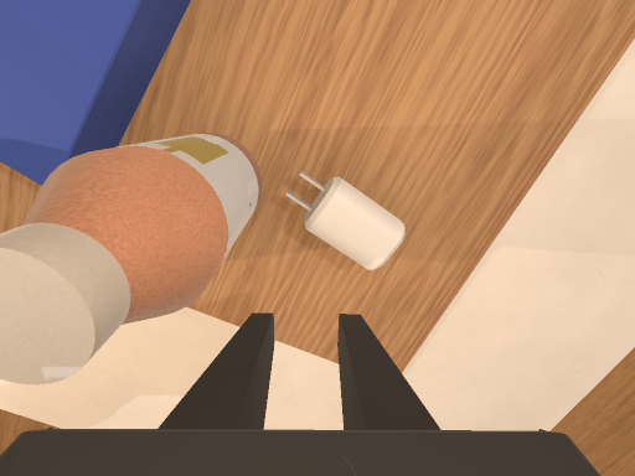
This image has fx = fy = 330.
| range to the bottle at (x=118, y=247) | 8 centimetres |
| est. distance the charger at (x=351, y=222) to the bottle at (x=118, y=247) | 11 centimetres |
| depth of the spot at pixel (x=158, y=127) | 18 centimetres |
